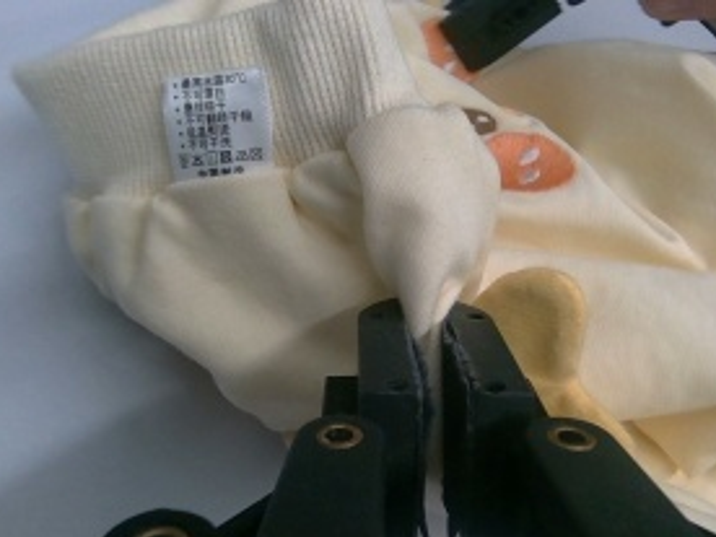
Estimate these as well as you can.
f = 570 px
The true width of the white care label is 0.021 m.
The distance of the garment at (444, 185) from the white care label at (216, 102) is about 0.048 m.
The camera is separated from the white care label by 0.109 m.
